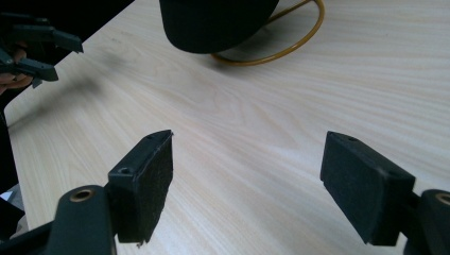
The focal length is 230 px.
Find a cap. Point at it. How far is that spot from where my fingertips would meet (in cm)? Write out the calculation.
Where the fingertips would meet: pixel (242, 140), depth ≈ 11.2 cm
Cap: pixel (218, 20), depth ≈ 20.7 cm
Forward = object depth − fingertip depth = 20.7 − 11.2 = 9.5 cm
Right of the fingertips ≈ -1.5 cm
Down from the fingertips ≈ -10.2 cm
Distance = √(forward² + right² + down²) = √(9.5² + (-1.5)² + (-10.2)²) = 14.0 cm
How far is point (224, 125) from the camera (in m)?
0.24
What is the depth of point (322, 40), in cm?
25.5
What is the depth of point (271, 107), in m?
0.23
